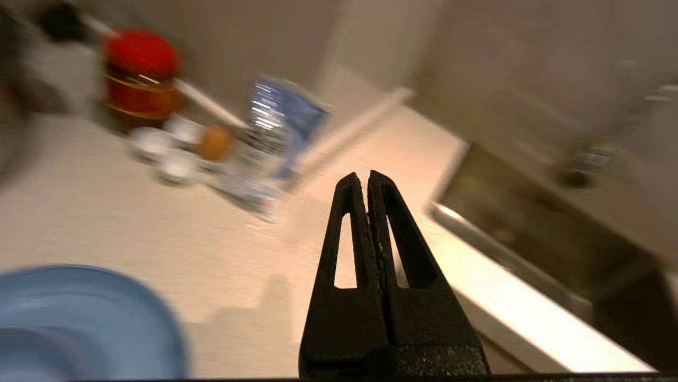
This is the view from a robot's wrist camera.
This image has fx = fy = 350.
Q1. What's the depth to the spot at pixel 324,215?
A. 0.103 meters B. 0.489 meters C. 0.224 meters
A1. B. 0.489 meters

Q2. How far away does the spot at pixel 609,364 sit from the point where this was shot?
A. 0.271 meters B. 0.175 meters C. 0.653 meters D. 0.421 meters
A2. D. 0.421 meters

Q3. I'd like the distance from the camera to the spot at pixel 633,312.
A. 0.543 meters B. 1.034 meters C. 0.286 meters
A3. A. 0.543 meters

